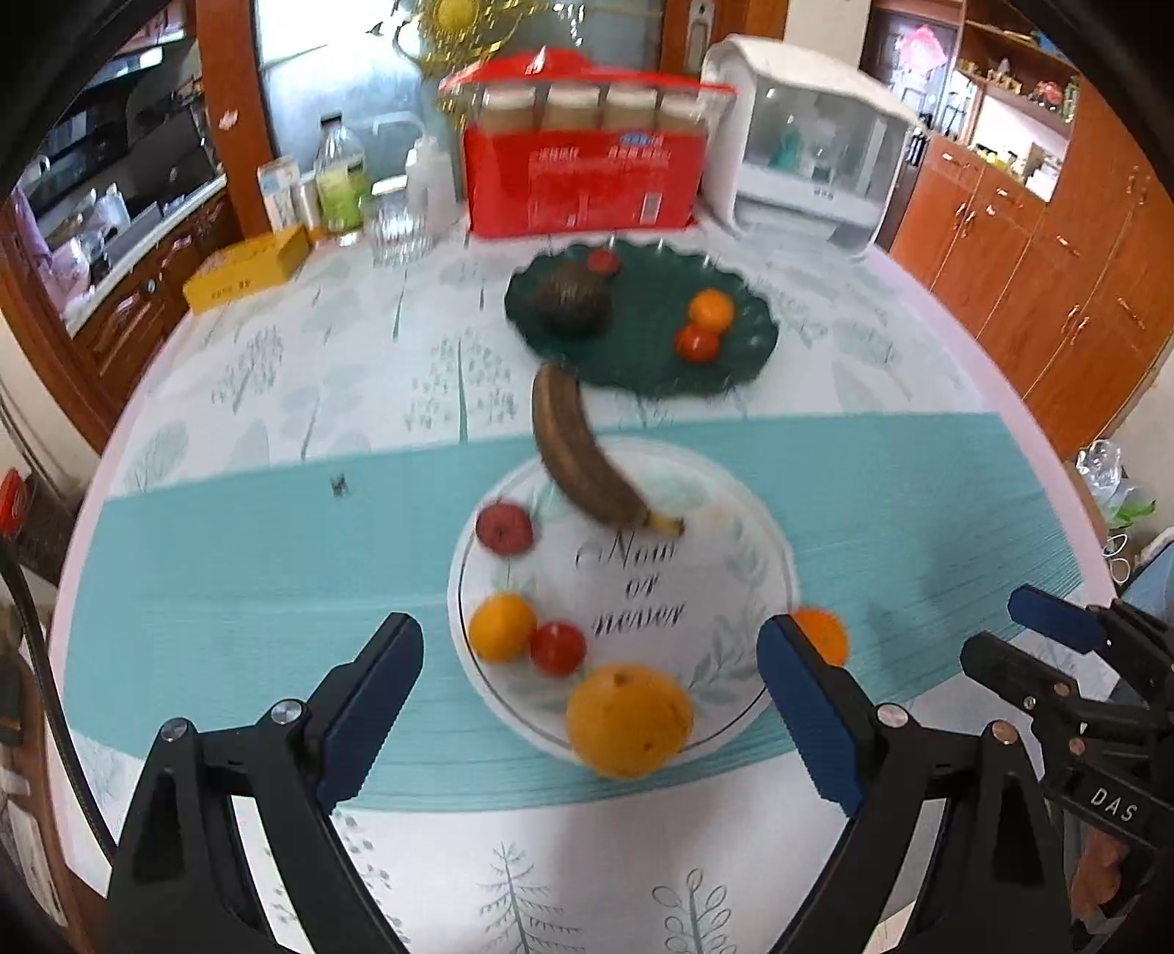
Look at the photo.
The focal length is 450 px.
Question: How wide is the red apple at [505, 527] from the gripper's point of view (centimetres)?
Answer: Roughly 3.1 centimetres.

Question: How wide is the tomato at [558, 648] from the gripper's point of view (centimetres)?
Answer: Roughly 2.7 centimetres.

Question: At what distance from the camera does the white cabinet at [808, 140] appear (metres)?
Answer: I'd say 0.390 metres.

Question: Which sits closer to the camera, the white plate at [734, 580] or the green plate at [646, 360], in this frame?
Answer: The white plate is in front.

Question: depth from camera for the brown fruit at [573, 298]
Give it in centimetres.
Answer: The depth is 31.8 centimetres.

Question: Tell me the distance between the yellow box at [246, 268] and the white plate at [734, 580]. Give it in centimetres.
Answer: The distance is about 64.7 centimetres.

